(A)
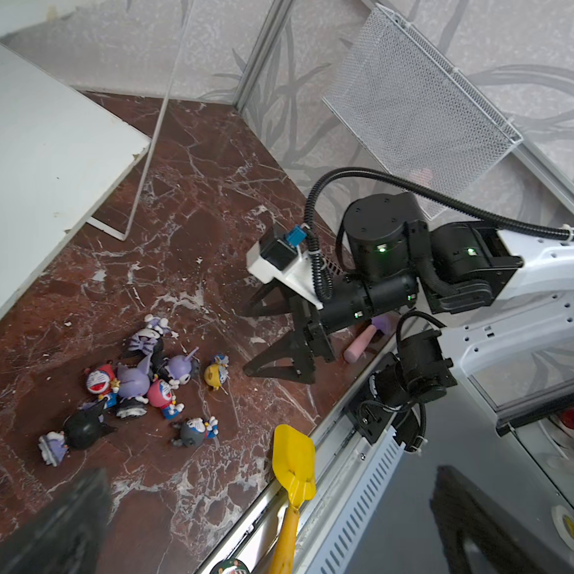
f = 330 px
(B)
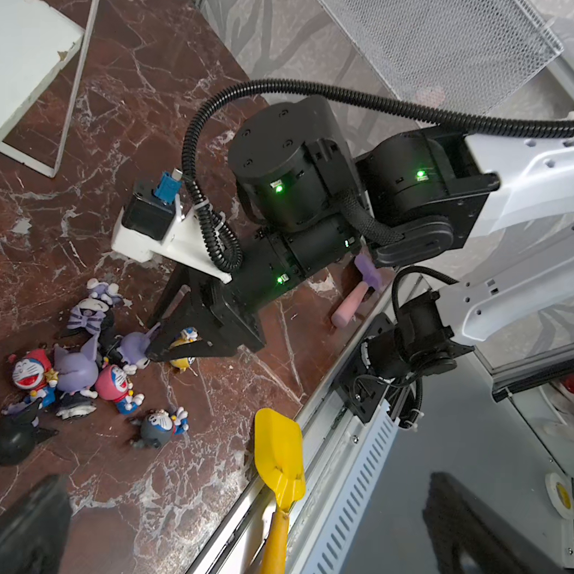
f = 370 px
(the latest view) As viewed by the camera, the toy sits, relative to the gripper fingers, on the left.
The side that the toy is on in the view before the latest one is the left.
